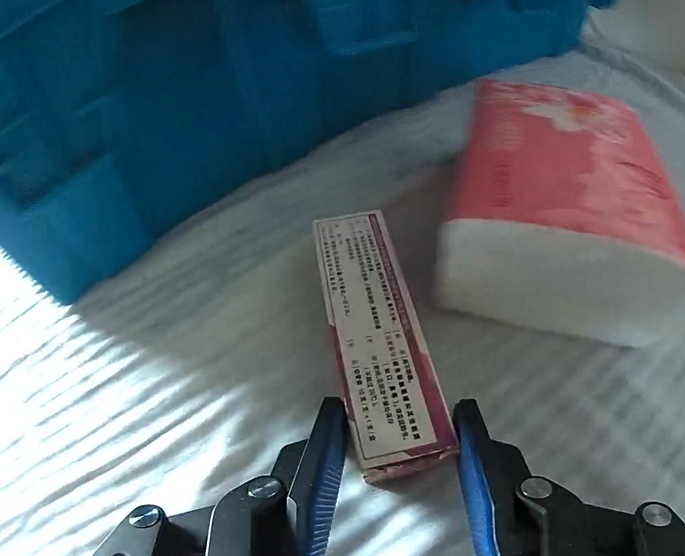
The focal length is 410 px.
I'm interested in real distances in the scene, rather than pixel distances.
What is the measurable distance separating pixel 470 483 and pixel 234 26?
171 mm

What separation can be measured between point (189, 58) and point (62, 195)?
0.07 m

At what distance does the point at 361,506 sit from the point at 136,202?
0.15 meters

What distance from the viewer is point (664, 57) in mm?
337

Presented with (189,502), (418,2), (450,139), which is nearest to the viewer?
(189,502)

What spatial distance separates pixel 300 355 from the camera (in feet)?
0.46

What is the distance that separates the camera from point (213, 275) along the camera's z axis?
0.17 meters

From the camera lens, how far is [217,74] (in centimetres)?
14.4

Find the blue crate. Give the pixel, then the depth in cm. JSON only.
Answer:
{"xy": [178, 51], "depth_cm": 12.7}

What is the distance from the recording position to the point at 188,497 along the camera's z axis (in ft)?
0.35

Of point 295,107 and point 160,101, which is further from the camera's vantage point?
point 295,107

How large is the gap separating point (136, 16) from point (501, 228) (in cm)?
14.3

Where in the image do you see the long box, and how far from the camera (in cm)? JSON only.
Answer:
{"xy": [382, 342], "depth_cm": 11.9}

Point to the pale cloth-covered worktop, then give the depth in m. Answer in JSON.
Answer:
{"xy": [78, 381], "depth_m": 0.138}

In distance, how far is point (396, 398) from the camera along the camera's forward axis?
10.6 centimetres

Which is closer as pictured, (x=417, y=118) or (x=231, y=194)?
(x=231, y=194)

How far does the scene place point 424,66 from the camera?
0.22m

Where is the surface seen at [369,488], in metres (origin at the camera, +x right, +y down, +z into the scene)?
(0.006, 0.062, 0.109)

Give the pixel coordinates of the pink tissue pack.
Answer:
(567,210)

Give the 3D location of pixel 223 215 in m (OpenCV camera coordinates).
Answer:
(-0.059, -0.031, 0.193)

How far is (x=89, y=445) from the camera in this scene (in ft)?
0.39
